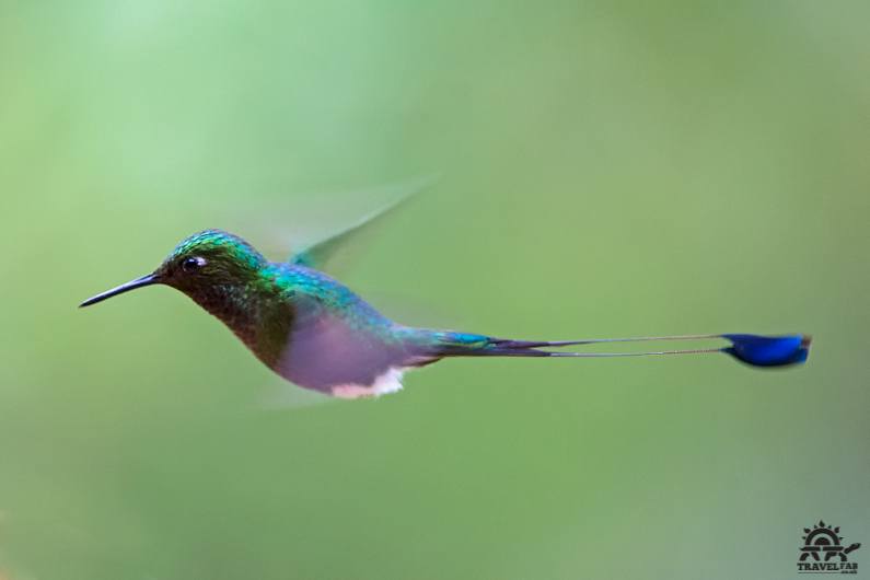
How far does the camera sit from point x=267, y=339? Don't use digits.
two hundred five millimetres

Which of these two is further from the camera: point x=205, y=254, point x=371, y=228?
point x=371, y=228

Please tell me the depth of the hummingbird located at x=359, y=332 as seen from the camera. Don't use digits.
two hundred twenty-two millimetres

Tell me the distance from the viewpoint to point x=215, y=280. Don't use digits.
one hundred ninety-seven millimetres

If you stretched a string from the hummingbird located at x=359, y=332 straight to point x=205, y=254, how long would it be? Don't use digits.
thirty-six millimetres

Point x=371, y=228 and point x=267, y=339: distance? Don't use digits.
thirty-six millimetres

